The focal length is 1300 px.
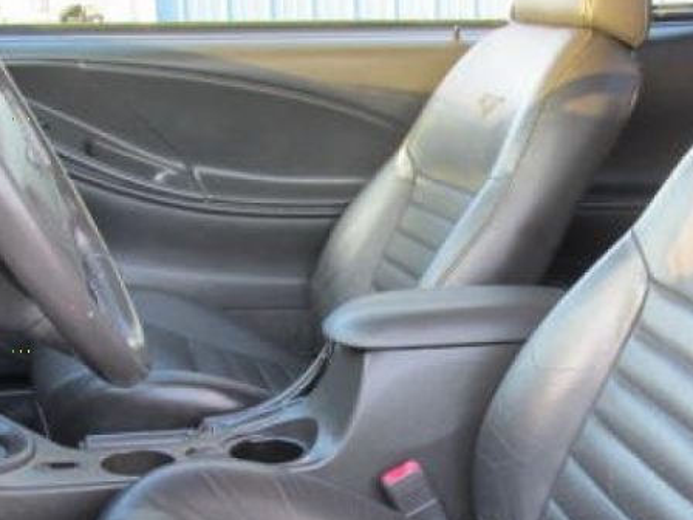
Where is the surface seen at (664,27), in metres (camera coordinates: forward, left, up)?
(2.84, -0.69, 0.51)

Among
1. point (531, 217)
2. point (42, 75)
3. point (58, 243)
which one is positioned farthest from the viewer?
point (42, 75)

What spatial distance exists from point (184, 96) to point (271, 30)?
25 centimetres

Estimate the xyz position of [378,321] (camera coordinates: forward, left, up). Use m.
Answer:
(1.70, -0.04, -0.08)

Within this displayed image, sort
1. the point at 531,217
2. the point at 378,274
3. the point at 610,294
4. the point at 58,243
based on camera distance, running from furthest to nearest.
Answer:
the point at 378,274
the point at 531,217
the point at 610,294
the point at 58,243

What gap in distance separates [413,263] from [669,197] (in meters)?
0.86

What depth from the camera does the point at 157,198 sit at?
283cm

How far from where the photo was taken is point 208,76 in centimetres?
290

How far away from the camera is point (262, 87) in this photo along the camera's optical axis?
115 inches

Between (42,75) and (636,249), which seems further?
(42,75)

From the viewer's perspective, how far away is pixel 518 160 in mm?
1992

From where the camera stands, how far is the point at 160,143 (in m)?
2.90

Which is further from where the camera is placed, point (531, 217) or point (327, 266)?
point (327, 266)

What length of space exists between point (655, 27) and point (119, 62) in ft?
3.81

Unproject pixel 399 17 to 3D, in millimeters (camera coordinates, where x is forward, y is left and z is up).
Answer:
(3056, -126, 557)

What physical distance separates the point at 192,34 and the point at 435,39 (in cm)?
54

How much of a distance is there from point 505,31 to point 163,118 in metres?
0.89

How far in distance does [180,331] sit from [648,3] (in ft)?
3.23

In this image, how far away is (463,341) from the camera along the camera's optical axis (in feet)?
5.57

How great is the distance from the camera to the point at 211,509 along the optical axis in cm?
145

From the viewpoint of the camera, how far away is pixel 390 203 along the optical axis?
244 cm

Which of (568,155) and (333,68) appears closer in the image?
(568,155)

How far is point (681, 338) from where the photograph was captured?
133cm
